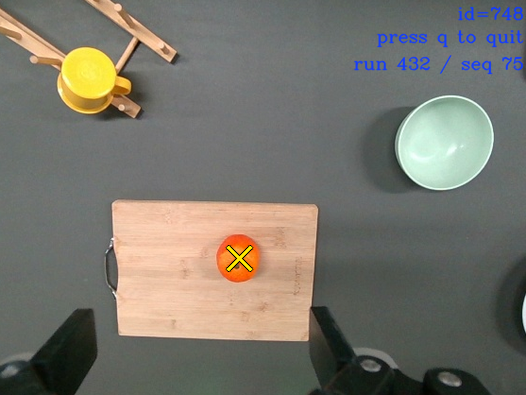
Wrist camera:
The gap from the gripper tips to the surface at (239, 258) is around 382 millimeters.
